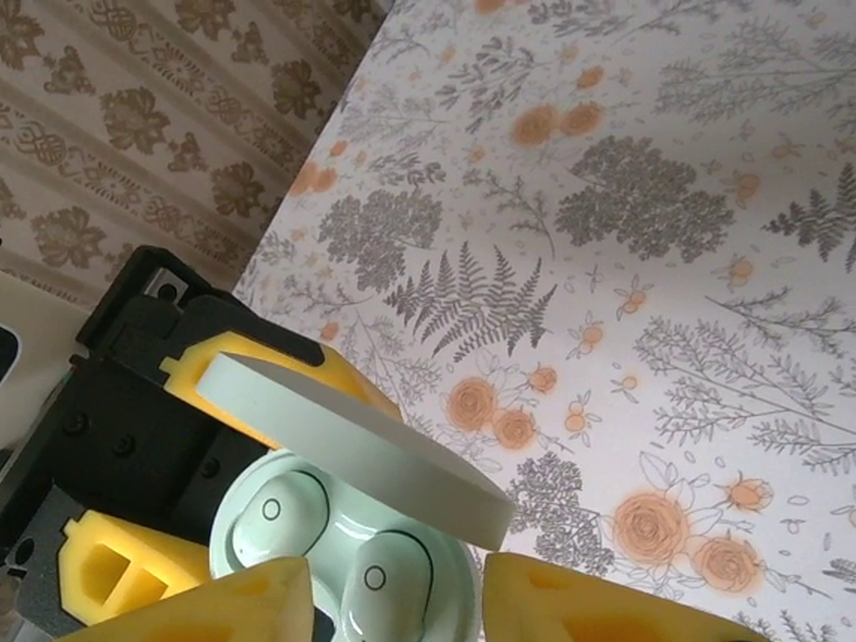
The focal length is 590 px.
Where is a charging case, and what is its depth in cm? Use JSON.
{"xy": [388, 478], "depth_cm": 7.9}
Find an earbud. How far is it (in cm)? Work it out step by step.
Location: (391, 572)
Edge pixels: (345, 590), (427, 602)
Apparent size = sqrt((427 - 345)**2 + (602 - 590)**2) = 83 px
Actual size ~ 1.5 cm
Distance from the camera = focal length * actual size / apparent size = 590 * 1.5 / 83 = 10.7 cm
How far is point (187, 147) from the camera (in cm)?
65.3
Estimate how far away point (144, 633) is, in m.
0.068
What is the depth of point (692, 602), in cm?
31.0
